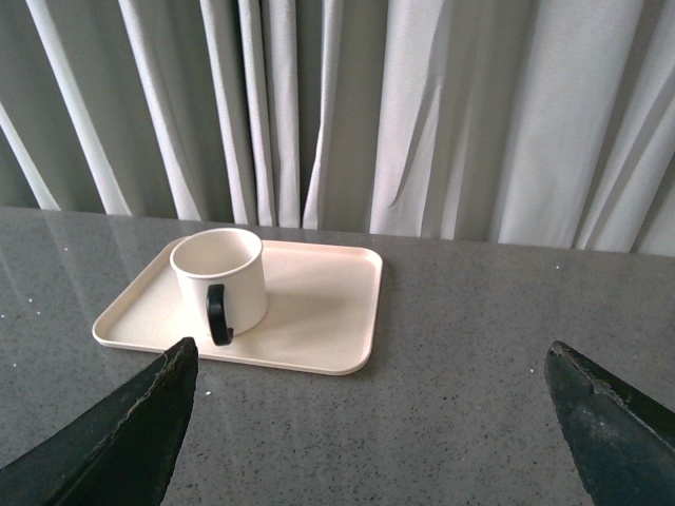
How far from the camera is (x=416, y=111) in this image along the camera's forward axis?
1.640 feet

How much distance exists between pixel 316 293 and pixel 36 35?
55.0 centimetres

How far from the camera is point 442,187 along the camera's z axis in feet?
1.90

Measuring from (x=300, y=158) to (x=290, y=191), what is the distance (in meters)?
0.05

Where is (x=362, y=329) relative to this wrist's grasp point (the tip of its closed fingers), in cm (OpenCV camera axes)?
(1.9, 5.7, 36.8)

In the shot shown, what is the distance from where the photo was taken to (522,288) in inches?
20.82

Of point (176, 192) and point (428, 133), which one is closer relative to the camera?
point (428, 133)

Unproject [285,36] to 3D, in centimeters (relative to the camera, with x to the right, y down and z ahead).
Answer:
(-6.2, -26.4, 49.7)

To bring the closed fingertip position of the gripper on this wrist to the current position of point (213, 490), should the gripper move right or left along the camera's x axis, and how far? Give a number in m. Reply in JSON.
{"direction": "left", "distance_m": 0.103}

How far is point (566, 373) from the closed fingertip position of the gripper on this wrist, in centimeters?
4.3

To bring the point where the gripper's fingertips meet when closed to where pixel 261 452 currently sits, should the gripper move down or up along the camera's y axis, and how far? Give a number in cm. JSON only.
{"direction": "down", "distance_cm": 13.9}

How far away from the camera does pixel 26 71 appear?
0.63 meters

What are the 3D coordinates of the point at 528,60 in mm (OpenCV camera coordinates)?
(221, -228, 482)

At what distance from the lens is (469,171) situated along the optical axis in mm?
567

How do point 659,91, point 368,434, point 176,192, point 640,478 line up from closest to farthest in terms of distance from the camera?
1. point 640,478
2. point 368,434
3. point 659,91
4. point 176,192

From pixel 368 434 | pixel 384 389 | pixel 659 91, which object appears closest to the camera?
pixel 368 434

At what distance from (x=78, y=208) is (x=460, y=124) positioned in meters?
0.67

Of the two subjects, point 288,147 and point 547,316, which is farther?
point 288,147

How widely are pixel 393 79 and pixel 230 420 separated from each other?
0.41 meters

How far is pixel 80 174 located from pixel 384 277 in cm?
55.9

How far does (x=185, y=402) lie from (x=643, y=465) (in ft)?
0.29

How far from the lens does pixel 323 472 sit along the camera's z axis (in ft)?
1.08

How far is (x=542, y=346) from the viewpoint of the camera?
1.447 ft

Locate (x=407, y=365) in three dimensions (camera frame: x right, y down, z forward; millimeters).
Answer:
(70, 108, 423)

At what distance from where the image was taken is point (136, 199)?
2.359 ft

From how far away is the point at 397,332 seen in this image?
1.523ft
